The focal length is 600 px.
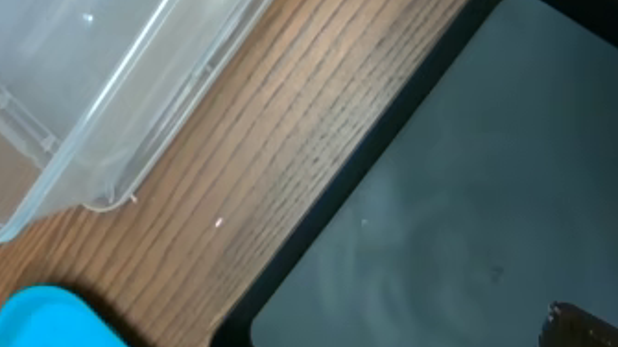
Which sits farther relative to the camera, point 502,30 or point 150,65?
point 502,30

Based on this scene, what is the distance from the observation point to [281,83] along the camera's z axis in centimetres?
34.5

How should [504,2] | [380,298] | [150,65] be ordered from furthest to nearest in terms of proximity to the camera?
[380,298], [504,2], [150,65]

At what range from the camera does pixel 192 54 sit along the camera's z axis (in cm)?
33.5

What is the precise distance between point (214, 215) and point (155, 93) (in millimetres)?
82

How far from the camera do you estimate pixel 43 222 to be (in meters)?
0.392

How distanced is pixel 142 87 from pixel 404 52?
0.464ft

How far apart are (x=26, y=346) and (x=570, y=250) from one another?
0.340m

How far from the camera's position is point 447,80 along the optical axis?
1.052 feet

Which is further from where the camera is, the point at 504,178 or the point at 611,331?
the point at 504,178

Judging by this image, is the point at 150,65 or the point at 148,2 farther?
the point at 148,2

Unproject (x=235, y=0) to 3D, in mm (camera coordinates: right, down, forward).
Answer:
(-42, -99, 333)

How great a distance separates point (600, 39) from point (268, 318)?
23.0cm

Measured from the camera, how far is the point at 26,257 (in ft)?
1.304

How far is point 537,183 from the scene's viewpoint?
31.6 cm

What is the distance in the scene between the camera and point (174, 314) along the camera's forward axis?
0.375m

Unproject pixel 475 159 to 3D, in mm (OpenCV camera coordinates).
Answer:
(85, -8, 321)

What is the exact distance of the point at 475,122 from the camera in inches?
12.58

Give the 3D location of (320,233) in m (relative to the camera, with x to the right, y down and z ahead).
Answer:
(0.005, 0.033, 0.345)

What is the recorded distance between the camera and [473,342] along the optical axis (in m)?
0.332

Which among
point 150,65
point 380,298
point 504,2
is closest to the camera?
point 150,65

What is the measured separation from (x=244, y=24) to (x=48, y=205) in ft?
0.489

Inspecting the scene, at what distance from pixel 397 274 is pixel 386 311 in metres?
0.021
